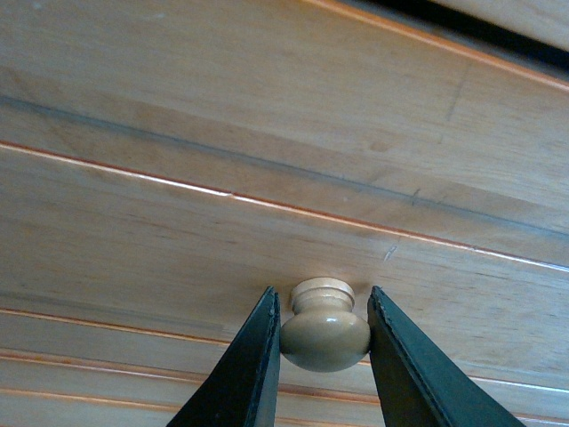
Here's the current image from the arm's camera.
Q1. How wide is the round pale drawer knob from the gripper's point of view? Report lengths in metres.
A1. 0.021 metres

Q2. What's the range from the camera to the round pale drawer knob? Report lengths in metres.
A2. 0.089 metres

